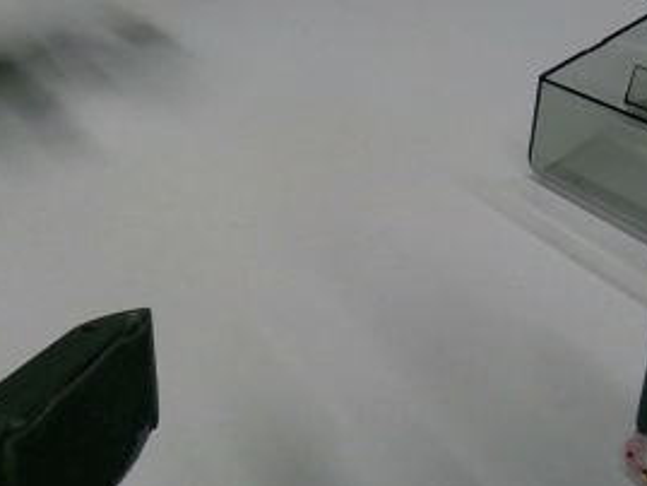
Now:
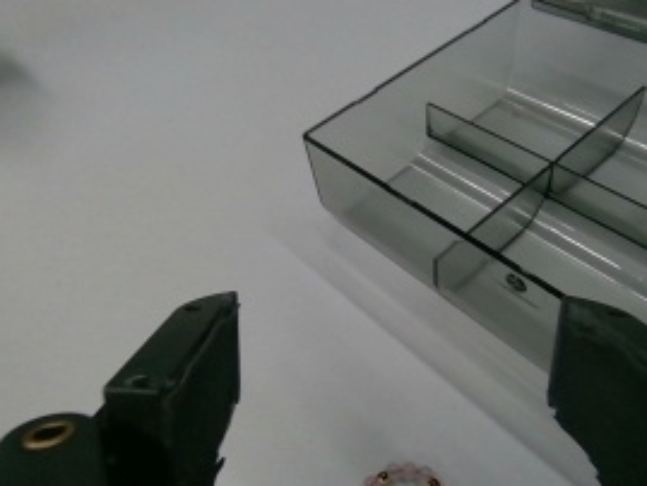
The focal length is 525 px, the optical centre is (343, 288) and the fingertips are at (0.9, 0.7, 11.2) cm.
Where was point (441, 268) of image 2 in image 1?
out of view
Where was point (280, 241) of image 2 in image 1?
[473, 197]
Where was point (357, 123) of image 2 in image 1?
[586, 72]
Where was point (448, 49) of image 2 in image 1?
out of view
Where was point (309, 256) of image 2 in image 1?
[508, 211]
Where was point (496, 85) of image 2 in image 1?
out of view
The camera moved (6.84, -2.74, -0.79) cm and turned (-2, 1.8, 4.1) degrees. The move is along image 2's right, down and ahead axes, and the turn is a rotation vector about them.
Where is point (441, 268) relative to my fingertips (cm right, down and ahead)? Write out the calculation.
In image 1: out of view, so can't triangulate
Estimated depth: about 16.5 cm
Right of the camera = (x - centre x) * depth / focal length = (441 - 343) * 16.5 / 525 = 3.1 cm
Down from the camera = (y - centre y) * depth / focal length = (268 - 288) * 16.5 / 525 = -0.6 cm
Offset = (right, down, depth) - fingertips = (3.1, -0.6, 16.5) - (0.9, 0.7, 11.2) = (2.2, -1.3, 5.3) cm
Is that point where the fingertips would close? no
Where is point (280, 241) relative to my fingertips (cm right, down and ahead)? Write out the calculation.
In image 1: (473, 197)
Lens distortion: small
Corrected for the turn = (473, 197) rotated by (2, -1.8, -4.1) degrees = (449, 170)
Shift in x = 449 - 280 = 169 px
Pixels from centre = 449 - 343 = 106 px
Depth = (focal length * move right - pixels from centre * move ahead) / shift = (525 * 6.84 - 106 * (-0.79)) / 169 = (3591 - (-83.74)) / 169 = 3674.74 / 169 = 21.7 cm
Right of the camera = (x - centre x) * depth / focal length = (280 - 343) * 21.7 / 525 = -2.6 cm
Down from the camera = (y - centre y) * depth / focal length = (241 - 288) * 21.7 / 525 = -1.9 cm
Offset = (right, down, depth) - fingertips = (-2.6, -1.9, 21.7) - (0.9, 0.7, 11.2) = (-3.5, -2.6, 10.5) cm
Is that point where the fingertips would close? no
